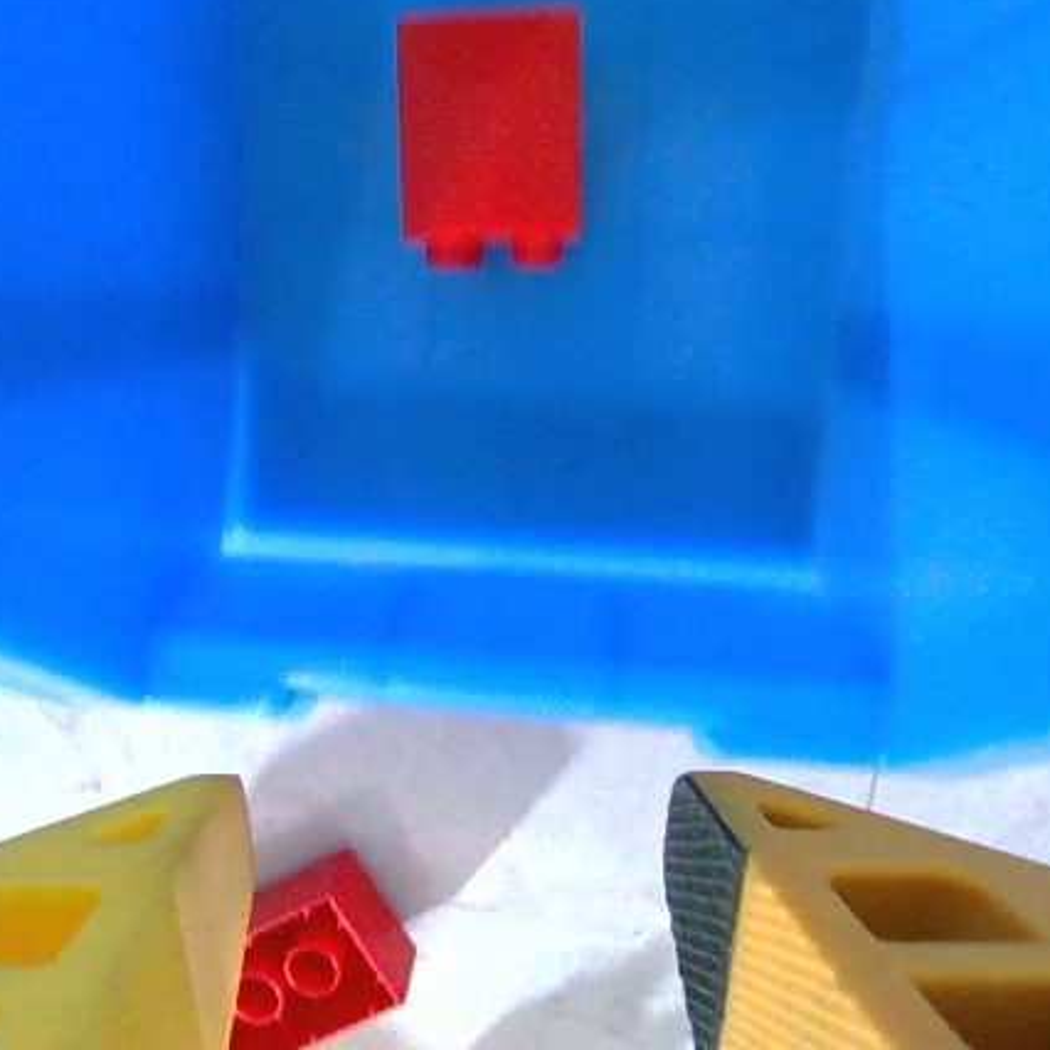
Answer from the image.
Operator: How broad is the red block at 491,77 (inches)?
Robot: about 1.2 inches
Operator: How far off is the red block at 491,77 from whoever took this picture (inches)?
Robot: about 6.7 inches
